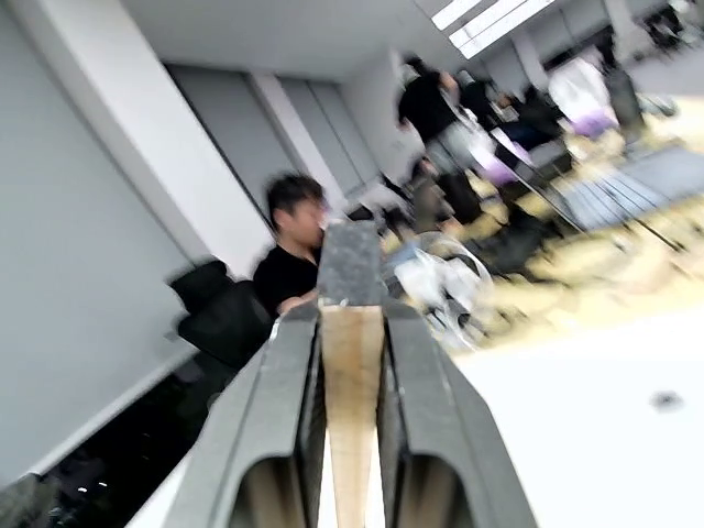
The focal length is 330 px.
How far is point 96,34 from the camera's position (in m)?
1.496

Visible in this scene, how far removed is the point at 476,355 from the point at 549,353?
94mm

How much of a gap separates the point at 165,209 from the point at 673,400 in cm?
184.7

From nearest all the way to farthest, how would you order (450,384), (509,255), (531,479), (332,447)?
(450,384), (332,447), (531,479), (509,255)

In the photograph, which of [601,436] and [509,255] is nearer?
[601,436]

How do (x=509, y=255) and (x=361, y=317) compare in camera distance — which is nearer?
(x=361, y=317)

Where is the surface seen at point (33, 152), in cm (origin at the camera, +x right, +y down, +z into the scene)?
(-131.5, -54.1, 136.0)

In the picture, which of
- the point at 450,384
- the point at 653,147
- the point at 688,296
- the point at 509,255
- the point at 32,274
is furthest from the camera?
the point at 32,274

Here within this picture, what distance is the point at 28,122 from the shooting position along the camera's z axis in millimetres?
1369

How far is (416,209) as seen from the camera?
1053 millimetres

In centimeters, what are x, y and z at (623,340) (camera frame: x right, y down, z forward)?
(29.3, 6.2, 36.1)

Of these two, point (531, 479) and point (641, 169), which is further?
point (641, 169)

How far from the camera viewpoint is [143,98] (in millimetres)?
1599

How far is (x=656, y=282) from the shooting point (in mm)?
418

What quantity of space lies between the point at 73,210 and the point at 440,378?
1.840 metres

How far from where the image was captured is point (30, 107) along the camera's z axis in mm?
1387

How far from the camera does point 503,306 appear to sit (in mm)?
554

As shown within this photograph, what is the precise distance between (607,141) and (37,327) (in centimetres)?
212.1

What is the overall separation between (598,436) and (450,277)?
0.324 metres

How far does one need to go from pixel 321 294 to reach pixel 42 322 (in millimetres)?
1661

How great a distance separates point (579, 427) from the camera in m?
0.303

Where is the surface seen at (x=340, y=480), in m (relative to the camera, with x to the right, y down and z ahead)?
(-0.003, 0.056, 0.096)

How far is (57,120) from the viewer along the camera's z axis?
4.792 ft
